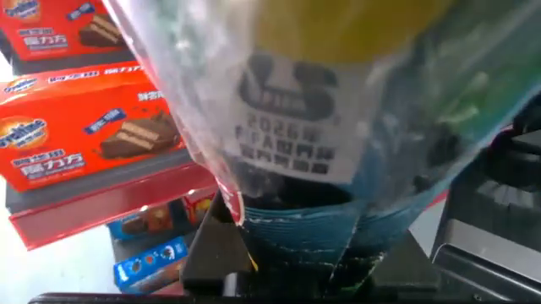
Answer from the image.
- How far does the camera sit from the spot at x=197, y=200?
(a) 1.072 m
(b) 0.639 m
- b
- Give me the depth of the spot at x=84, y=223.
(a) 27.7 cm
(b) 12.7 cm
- a
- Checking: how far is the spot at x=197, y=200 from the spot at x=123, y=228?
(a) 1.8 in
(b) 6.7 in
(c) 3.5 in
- b
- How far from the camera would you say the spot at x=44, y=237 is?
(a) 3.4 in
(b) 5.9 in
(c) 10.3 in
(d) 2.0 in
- c
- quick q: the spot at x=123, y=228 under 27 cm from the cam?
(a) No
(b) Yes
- a
